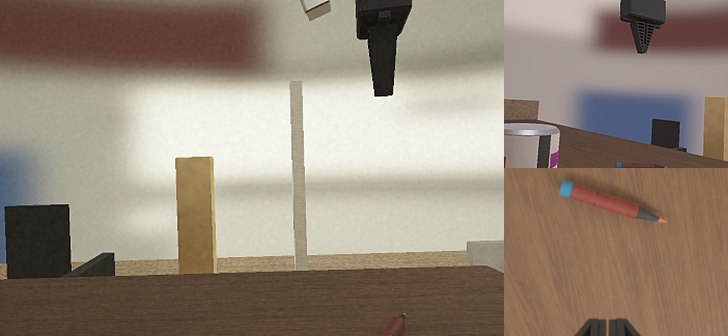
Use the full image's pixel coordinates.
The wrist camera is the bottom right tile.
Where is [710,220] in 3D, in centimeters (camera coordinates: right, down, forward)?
(10.3, -3.5, 35.8)

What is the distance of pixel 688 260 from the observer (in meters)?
0.37

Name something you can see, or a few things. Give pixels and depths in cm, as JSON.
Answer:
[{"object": "marker", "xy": [605, 202], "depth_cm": 32.9}]

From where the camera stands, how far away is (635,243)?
36.2 centimetres

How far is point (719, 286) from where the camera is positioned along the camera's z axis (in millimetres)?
385

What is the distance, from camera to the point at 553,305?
0.38m

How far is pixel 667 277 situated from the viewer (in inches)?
14.88

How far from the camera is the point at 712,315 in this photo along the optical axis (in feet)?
1.31

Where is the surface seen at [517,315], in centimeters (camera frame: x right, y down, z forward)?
(-11.8, 7.6, 38.4)

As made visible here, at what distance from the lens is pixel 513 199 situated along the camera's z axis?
338 mm

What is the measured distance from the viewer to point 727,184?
34.6 centimetres
